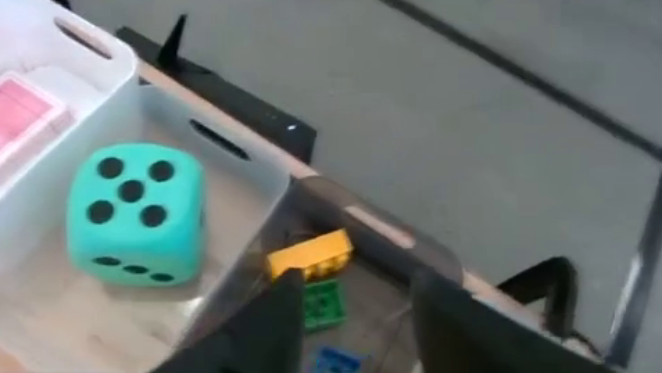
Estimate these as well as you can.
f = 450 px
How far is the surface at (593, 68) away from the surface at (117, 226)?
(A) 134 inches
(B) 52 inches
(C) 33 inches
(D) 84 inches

D

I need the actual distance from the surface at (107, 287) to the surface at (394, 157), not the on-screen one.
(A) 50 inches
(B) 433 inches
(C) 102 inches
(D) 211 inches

A

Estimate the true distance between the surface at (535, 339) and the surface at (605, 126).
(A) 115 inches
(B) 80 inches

B

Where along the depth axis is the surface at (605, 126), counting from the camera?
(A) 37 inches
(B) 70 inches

B

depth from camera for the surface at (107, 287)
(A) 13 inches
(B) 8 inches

A

